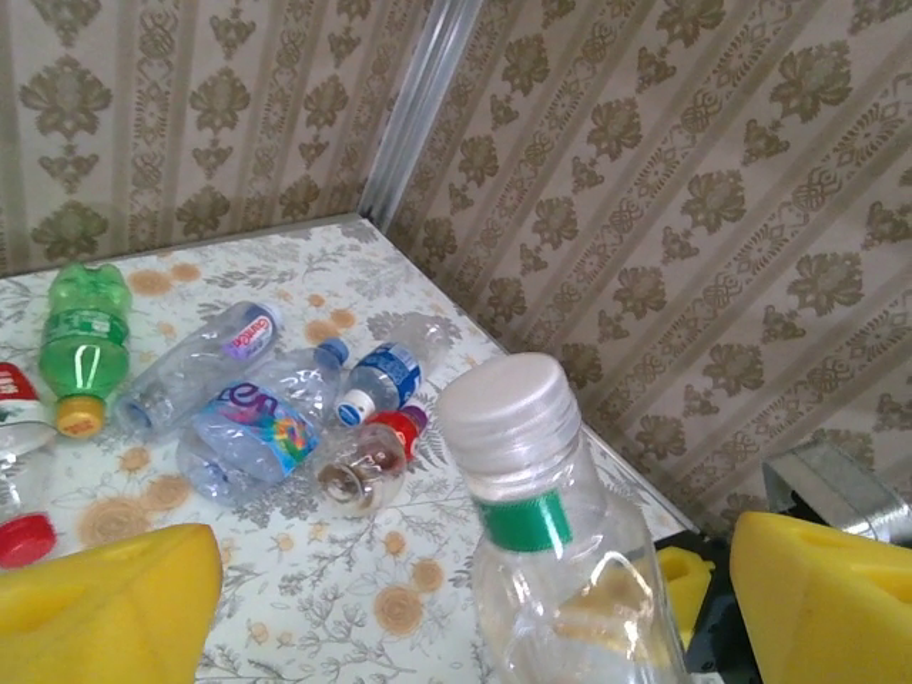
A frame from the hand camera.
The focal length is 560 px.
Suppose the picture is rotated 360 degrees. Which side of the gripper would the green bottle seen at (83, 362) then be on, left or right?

Left

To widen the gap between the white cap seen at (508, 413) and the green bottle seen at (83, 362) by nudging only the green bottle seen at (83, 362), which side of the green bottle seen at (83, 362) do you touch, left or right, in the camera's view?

Right

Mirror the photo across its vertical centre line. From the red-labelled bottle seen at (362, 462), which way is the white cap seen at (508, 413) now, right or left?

Left

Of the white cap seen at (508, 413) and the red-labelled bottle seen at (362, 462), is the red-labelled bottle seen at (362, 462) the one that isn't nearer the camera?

Yes

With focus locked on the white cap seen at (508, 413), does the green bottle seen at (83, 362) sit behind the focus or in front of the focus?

Behind the focus

